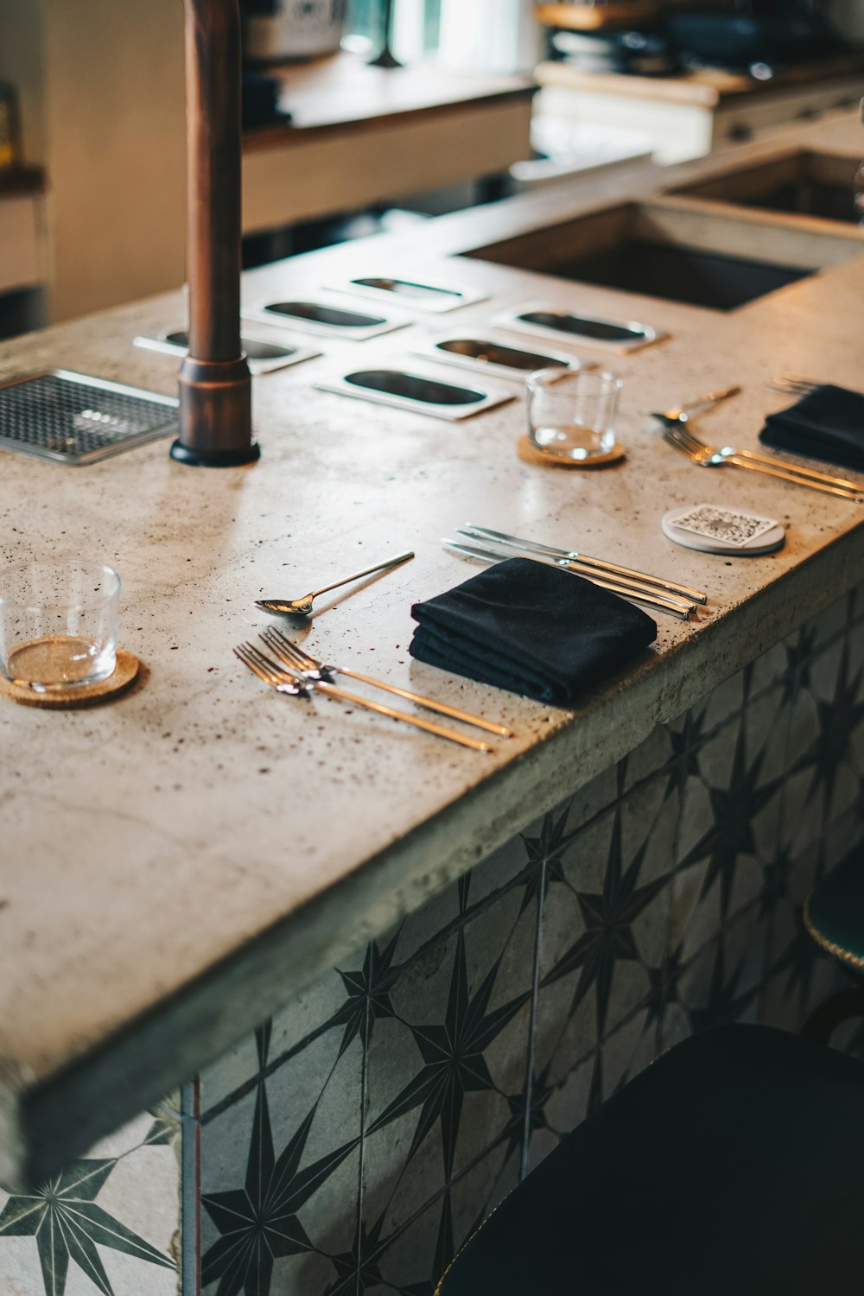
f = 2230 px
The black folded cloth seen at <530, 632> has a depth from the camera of 62.0 inches.
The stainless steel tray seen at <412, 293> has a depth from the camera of 99.1 inches.
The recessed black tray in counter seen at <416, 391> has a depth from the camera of 85.9 inches.
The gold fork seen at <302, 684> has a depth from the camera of 60.7 inches.
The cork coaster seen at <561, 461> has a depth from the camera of 76.6 inches.
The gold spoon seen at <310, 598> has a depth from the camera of 64.6 inches.
